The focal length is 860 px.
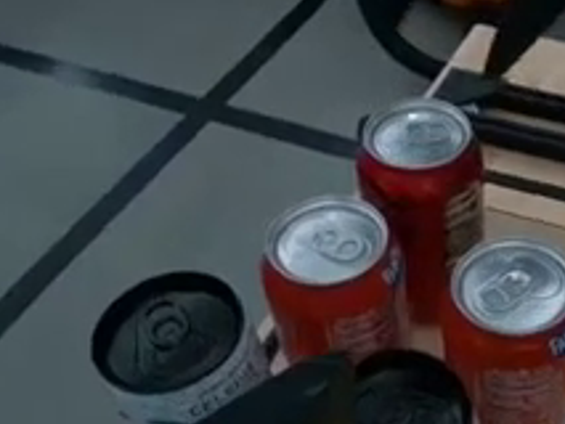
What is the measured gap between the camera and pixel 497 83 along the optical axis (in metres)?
0.849

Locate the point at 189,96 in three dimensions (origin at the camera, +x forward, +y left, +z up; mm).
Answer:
(2387, 225, 300)

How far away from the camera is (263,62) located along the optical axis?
2469 millimetres

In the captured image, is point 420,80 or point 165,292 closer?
point 165,292

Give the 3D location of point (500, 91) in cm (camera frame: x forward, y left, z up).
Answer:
(84.2, -21.6, 12.2)

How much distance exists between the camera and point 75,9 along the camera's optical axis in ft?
9.125

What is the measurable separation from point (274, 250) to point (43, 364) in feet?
4.942

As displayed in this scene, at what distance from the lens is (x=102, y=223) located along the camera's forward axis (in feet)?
6.792

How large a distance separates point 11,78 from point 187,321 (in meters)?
2.354

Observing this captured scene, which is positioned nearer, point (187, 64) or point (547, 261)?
point (547, 261)

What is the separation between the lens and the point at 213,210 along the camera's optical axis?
2052 mm

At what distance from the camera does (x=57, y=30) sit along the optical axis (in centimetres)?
270.4

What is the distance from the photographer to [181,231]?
201.5cm

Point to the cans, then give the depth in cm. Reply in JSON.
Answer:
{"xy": [521, 351], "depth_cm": 33.3}

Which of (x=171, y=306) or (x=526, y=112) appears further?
(x=526, y=112)

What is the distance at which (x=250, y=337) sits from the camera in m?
0.326

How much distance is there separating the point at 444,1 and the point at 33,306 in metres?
1.327

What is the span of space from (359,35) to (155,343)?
225.4cm
